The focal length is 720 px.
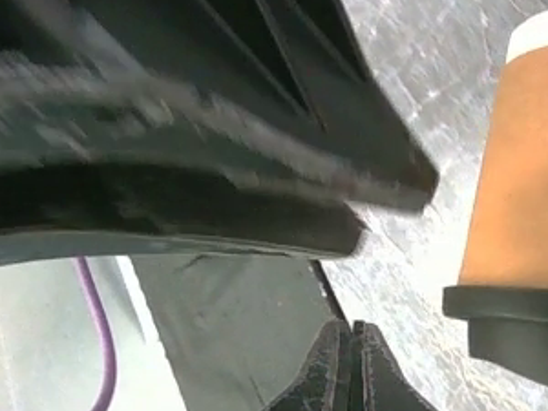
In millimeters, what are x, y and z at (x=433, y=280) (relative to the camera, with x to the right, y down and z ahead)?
(68, 32, 296)

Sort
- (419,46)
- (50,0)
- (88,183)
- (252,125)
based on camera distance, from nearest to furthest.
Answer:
(50,0), (252,125), (88,183), (419,46)

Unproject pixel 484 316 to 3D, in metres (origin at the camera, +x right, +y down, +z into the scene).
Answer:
(0.057, 0.030, 0.187)

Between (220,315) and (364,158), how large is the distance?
257mm

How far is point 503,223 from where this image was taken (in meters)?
0.195

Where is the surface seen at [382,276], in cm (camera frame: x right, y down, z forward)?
(4.8, 3.2, 31.3)

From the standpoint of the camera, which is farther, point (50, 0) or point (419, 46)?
point (419, 46)

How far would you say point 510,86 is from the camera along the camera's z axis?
210mm

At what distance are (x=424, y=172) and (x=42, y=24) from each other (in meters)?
0.082

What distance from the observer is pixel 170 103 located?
9.6cm

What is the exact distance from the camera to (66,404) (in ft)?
1.538

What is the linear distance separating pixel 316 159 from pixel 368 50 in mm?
212

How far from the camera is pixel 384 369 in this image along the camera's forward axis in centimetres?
11.1

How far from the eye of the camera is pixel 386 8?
0.315 metres

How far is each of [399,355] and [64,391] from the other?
0.255 m

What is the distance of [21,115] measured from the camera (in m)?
0.087

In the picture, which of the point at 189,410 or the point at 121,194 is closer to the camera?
the point at 121,194

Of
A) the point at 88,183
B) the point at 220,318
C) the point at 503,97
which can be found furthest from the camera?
the point at 220,318

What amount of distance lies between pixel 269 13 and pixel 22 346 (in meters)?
0.437

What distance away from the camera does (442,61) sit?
29.5 cm

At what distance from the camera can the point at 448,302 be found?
20.3 cm

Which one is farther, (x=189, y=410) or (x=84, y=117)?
(x=189, y=410)

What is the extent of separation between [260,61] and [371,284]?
8.17 inches
